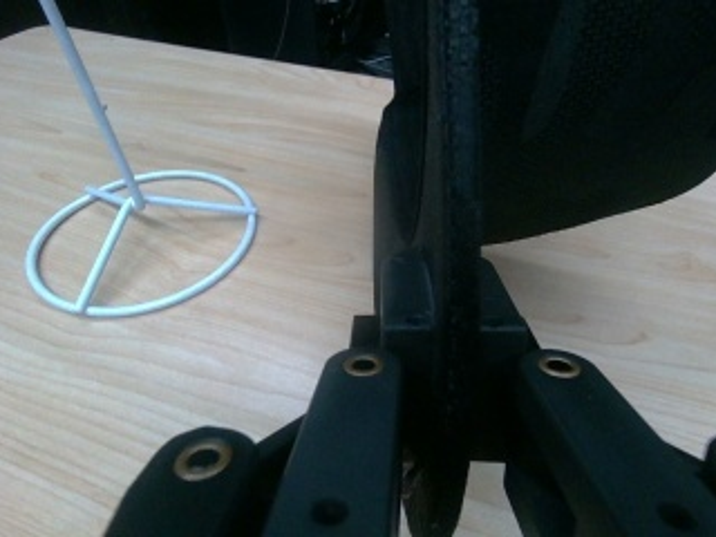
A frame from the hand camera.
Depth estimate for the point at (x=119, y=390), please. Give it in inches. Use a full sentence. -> Relative to the camera, the point at (x=119, y=390) sits at a depth of 9.4in.
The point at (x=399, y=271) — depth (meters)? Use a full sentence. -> Seen from the camera, the point at (x=399, y=271) lies at a depth of 0.098m.
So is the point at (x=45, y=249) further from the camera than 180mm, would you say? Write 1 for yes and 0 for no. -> 1
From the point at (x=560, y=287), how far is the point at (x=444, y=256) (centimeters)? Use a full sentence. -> The point at (x=560, y=287) and the point at (x=444, y=256) are 23.4cm apart.
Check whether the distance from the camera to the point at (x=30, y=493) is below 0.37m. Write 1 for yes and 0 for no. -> 1
